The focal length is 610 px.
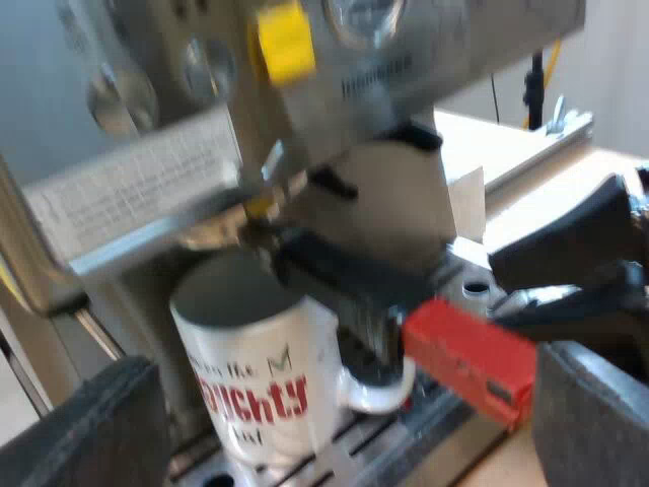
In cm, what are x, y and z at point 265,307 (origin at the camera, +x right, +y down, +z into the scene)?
(-3.3, 2.4, 29.7)

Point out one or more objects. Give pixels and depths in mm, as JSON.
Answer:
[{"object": "holder", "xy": [345, 274], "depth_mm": 228}, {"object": "espresso machine", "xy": [152, 193], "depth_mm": 200}]

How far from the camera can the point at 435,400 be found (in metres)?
0.363

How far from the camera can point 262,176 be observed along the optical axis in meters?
0.227

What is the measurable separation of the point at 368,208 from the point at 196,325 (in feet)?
0.543

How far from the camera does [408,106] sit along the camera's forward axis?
26.6cm

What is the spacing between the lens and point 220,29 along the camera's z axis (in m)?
0.197

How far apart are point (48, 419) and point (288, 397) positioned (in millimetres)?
229

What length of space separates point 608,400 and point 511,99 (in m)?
1.446

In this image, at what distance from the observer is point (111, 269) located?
201 mm

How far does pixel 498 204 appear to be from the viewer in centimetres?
64.1

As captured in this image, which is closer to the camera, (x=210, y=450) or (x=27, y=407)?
(x=210, y=450)

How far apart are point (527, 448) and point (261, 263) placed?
9.02 inches

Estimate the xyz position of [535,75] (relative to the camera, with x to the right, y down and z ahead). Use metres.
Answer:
(0.354, -0.320, 1.081)

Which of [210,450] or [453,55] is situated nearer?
[453,55]

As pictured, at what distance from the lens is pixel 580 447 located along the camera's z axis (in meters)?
0.099

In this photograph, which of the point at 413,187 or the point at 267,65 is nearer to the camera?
the point at 267,65

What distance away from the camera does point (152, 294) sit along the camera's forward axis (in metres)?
0.334
